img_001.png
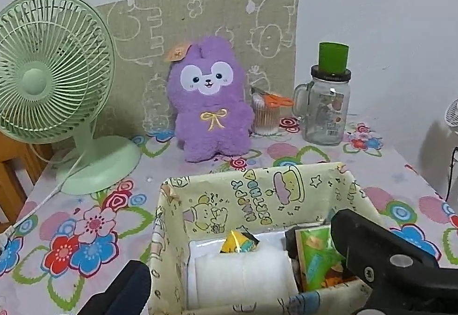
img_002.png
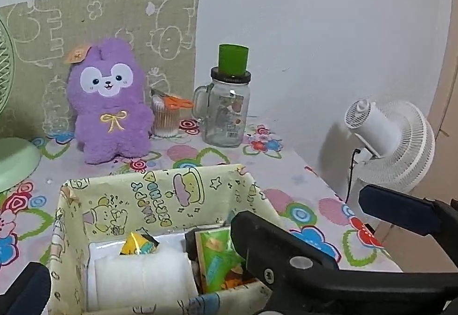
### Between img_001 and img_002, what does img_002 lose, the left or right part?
left

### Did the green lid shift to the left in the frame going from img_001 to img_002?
yes

